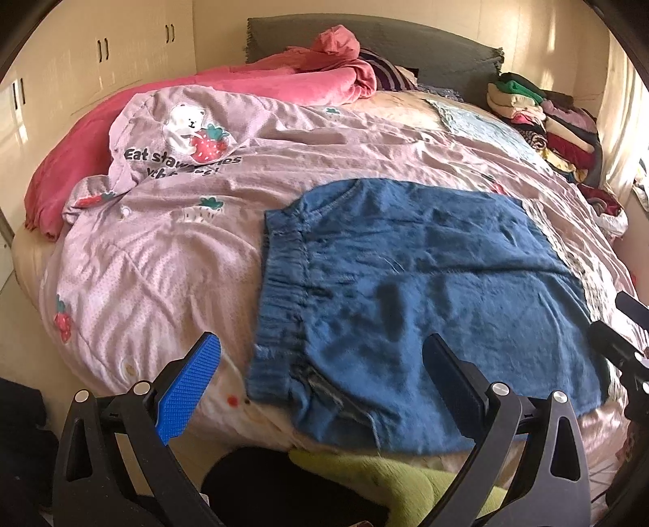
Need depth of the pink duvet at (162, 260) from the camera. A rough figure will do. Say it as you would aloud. Twenty-four centimetres.
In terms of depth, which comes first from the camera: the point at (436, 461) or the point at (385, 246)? The point at (436, 461).
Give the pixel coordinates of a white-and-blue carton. Can't see any white-and-blue carton.
